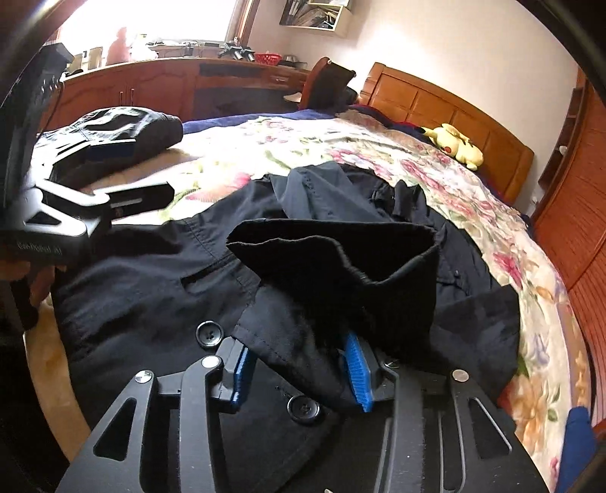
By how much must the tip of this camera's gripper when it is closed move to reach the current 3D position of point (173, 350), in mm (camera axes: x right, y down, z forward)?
(-103, 36, 25)

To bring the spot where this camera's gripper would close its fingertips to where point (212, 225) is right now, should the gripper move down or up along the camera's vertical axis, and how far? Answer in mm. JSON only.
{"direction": "up", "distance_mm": 76}

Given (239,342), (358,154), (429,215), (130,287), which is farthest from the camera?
(358,154)

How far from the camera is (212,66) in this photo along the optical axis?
0.872 metres

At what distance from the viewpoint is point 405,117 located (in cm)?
133.0

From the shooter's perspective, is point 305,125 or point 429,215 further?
point 305,125

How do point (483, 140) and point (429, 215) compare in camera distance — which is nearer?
point (429, 215)

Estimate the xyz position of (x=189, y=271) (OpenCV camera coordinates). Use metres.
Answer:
(-0.110, 0.013, 0.209)

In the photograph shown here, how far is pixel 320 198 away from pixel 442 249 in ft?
0.742

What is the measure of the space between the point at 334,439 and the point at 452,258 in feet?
1.102

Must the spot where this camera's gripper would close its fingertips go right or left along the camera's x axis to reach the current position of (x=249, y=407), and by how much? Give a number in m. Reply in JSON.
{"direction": "left", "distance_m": 0.038}

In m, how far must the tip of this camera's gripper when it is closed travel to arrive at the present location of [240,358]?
0.057

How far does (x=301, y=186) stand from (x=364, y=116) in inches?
50.01

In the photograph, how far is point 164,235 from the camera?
22.9 centimetres

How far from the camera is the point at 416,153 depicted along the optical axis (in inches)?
41.96

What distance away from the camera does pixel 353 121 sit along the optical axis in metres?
1.183

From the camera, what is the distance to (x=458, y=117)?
1.130m

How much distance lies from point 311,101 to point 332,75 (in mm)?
216

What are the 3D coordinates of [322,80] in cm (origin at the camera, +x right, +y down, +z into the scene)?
(10.6, -96.4, 100.7)

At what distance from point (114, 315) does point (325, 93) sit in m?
1.436

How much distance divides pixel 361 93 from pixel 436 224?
5.132 feet

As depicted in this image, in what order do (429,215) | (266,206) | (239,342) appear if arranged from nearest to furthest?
(239,342), (266,206), (429,215)

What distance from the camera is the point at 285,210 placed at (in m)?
0.312

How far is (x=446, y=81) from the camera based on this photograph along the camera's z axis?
107.6cm

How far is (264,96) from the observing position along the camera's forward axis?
133.0cm

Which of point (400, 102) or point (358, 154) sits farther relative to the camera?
point (400, 102)

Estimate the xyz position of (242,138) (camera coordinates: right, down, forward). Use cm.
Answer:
(-15.7, -31.5, 54.8)
